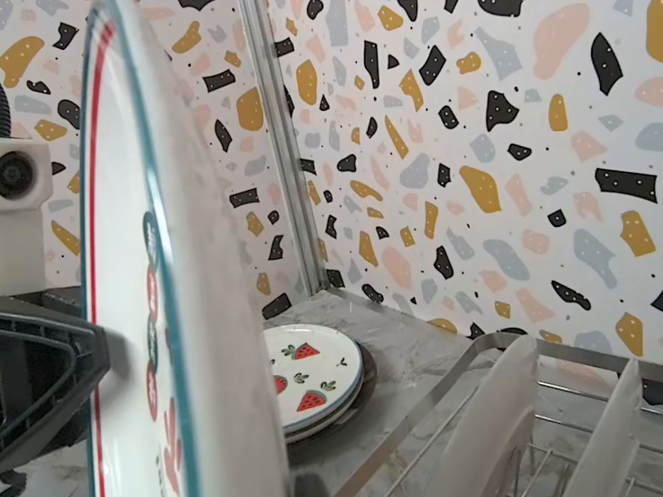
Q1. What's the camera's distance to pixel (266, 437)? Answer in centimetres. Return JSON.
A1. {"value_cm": 6.8}

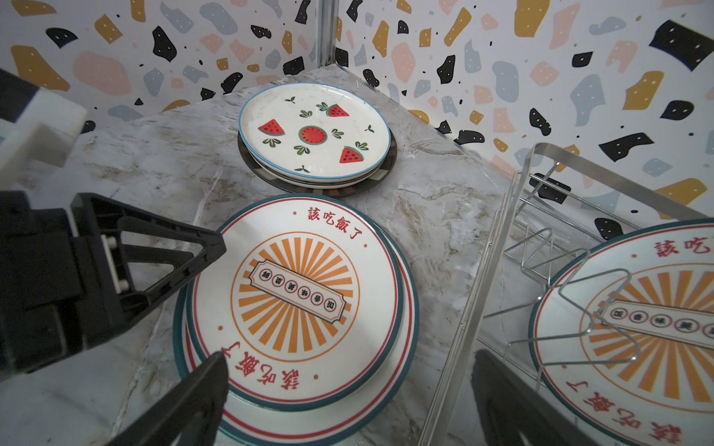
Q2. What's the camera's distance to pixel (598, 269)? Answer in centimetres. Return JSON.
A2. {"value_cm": 24.3}

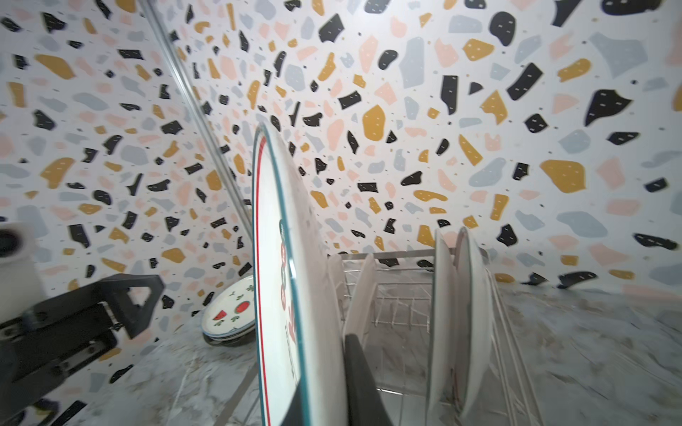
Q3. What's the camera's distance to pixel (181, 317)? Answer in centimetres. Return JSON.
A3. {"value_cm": 73.7}

